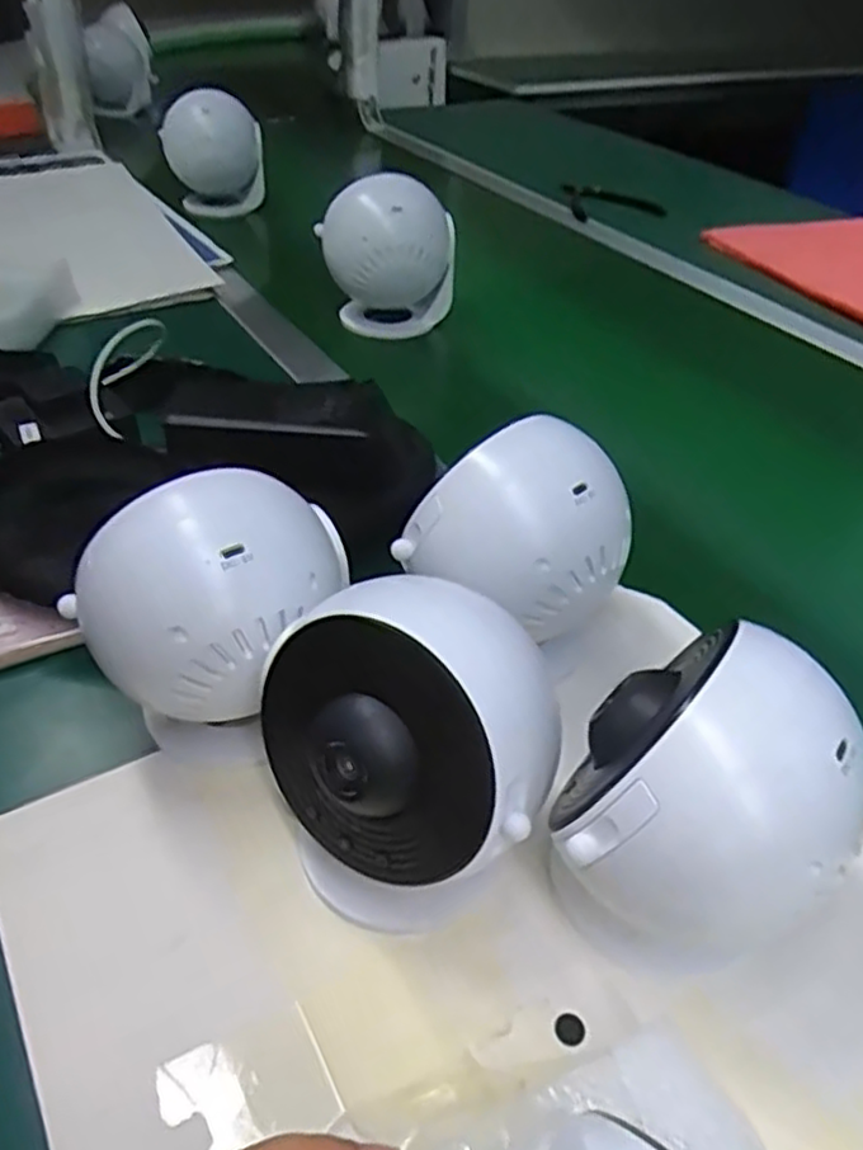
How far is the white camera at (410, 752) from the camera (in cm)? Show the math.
Edge pixels: (410, 575), (410, 932)
Real size ≈ 13.0 cm
Size in pixels = 932 - 575 = 357 px
Focal length ≈ 850 px
Depth = focal length * real size / size in pixels = 850 * 13.0 / 357 = 31.0 cm
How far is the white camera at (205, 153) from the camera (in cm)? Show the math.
Edge pixels: (211, 87), (211, 218)
Real size ≈ 14.8 cm
Size in pixels = 218 - 87 = 131 px
Depth = focal length * real size / size in pixels = 850 * 14.8 / 131 = 96.0 cm
